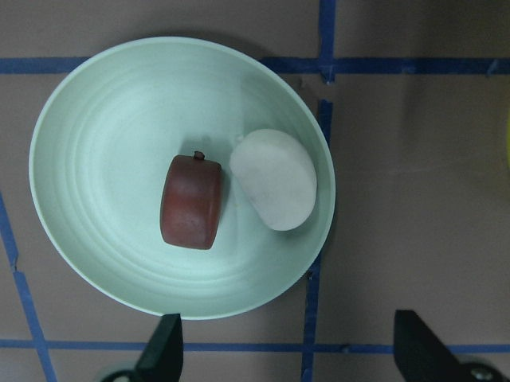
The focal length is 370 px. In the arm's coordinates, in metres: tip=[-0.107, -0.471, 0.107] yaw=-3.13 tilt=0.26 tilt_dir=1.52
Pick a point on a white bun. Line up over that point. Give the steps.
White bun: pixel (276, 180)
Spot straight below the gripper: (276, 210)
Gap right in the image: about -0.002 m
Gap up in the image: about 0.039 m
Image right, in the arm's axes = (cos(yaw), sin(yaw)) = (cos(-3.13), sin(-3.13)) = (-1.000, -0.012)
Image up, in the arm's axes = (-sin(yaw), cos(yaw)) = (0.012, -1.000)
Move = gap right * image right + gap up * image up = -0.002 * (-1.000, -0.012) + 0.039 * (0.012, -1.000) = (0.002, -0.039) m
New position = tip + move = (-0.107, -0.471) + (0.002, -0.039) = (-0.105, -0.510) m
Length of the move = sqrt(0.002^2 + (-0.039)^2) = 0.039 m
Lined up to begin with (within 0.02 m)? 0.039 >= 0.02, so no
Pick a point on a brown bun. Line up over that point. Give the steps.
Brown bun: pixel (191, 201)
Spot straight below the gripper: (276, 210)
Gap right in the image: about -0.054 m
Gap up in the image: about 0.026 m
Image right, in the arm's axes = (cos(yaw), sin(yaw)) = (cos(-3.13), sin(-3.13)) = (-1.000, -0.012)
Image up, in the arm's axes = (-sin(yaw), cos(yaw)) = (0.012, -1.000)
Move = gap right * image right + gap up * image up = -0.054 * (-1.000, -0.012) + 0.026 * (0.012, -1.000) = (0.054, -0.025) m
New position = tip + move = (-0.107, -0.471) + (0.054, -0.025) = (-0.053, -0.496) m
Length of the move = sqrt(0.054^2 + (-0.025)^2) = 0.060 m
Lined up to begin with (within 0.02 m)? 0.060 >= 0.02, so no
